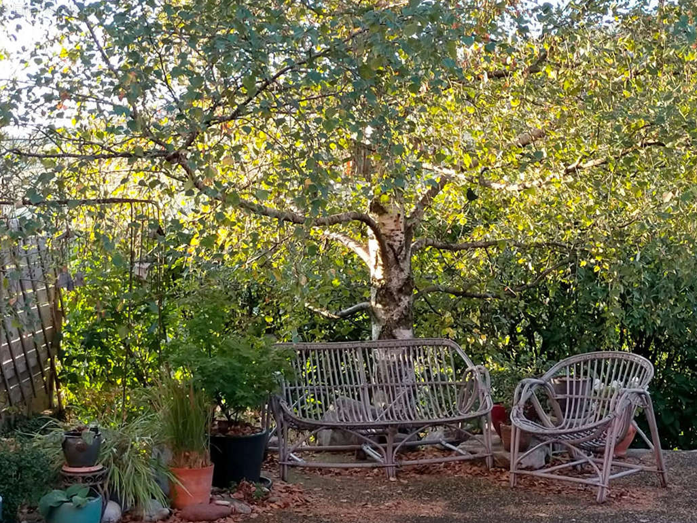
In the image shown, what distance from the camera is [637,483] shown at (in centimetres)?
498

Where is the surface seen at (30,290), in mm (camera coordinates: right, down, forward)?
(-1984, 180, 5260)

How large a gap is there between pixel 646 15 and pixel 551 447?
8.90 ft

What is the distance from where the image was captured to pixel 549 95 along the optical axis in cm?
449

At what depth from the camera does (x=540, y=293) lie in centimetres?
675

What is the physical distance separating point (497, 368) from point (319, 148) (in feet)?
10.9

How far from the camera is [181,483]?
4.10m

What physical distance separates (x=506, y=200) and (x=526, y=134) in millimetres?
875

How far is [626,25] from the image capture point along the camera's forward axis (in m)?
4.27

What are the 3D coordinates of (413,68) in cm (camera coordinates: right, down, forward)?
(27, -80, 351)

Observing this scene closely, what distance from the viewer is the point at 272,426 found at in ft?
17.6

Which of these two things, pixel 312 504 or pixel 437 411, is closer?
pixel 312 504

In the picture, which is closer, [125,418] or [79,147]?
[79,147]

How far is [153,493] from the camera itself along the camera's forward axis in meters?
3.97

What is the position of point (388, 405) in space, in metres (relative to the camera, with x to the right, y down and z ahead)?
(0.25, 0.89, 5.24)

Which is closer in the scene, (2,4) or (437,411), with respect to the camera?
(2,4)

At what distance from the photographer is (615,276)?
17.1 ft

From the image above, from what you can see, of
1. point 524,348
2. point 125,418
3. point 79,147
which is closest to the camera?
point 79,147

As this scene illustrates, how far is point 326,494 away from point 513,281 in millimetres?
2369

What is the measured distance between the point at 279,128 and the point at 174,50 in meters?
0.56

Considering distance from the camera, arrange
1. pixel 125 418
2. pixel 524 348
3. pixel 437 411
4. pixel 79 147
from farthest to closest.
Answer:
pixel 524 348, pixel 437 411, pixel 125 418, pixel 79 147

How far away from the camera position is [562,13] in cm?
417

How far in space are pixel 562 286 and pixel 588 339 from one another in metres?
0.51
